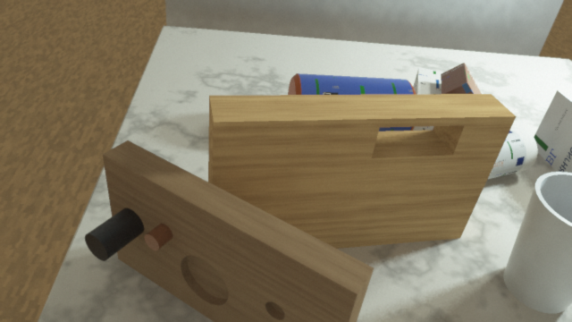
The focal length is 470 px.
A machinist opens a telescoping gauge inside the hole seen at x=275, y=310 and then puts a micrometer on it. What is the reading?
0.013 m
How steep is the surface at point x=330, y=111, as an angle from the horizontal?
0 degrees
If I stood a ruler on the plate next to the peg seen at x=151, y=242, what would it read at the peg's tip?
0.012 m
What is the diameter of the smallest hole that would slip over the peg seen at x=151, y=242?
0.012 m
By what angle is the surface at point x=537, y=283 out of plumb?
7 degrees
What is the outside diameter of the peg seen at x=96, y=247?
0.020 m
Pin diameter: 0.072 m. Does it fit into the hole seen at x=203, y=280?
No
